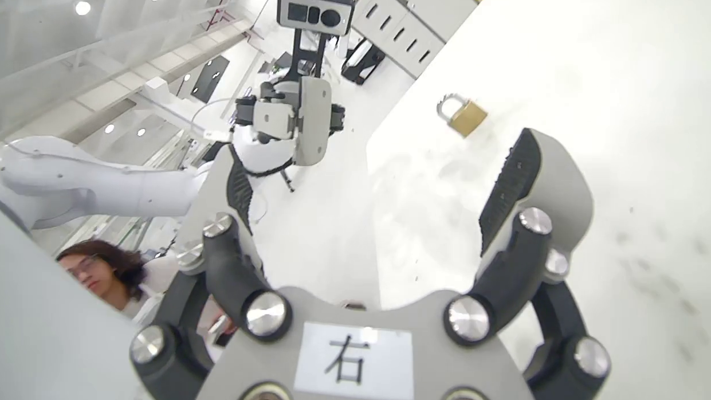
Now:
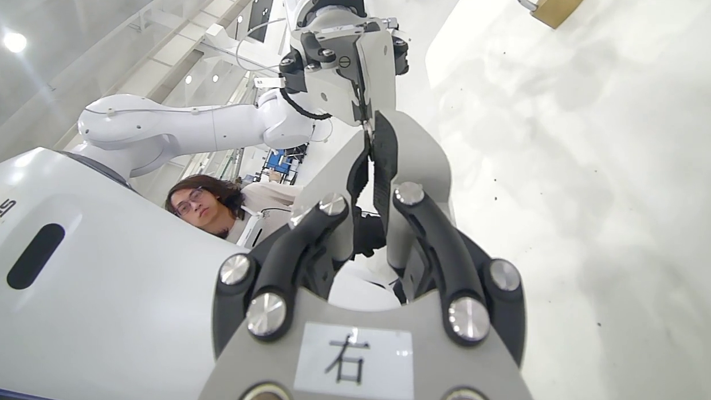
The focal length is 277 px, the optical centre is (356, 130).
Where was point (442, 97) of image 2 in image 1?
[377, 183]
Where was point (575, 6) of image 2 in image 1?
[478, 123]
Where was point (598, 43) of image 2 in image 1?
[493, 154]
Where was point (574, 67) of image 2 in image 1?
[477, 170]
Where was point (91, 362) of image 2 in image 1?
out of view
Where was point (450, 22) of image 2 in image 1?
[387, 118]
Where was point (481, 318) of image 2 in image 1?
on the gripper
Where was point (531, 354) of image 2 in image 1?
out of view
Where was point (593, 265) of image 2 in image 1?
hidden
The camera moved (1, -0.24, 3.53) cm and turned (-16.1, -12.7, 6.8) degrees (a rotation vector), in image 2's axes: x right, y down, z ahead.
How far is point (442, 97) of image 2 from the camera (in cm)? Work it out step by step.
Match in image 1: (377, 183)
Lens distortion: small
Without the rotation = (377, 183) rotated by (16.1, 12.7, -6.8) degrees = (442, 98)
Disparity in y = 98 − 97 = 1 px, too small to triangulate
Depth ≈ 45.4 cm
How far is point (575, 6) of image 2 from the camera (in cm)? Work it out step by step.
Match in image 1: (478, 123)
Lens distortion: too large to triangulate
Depth ≈ 25.1 cm
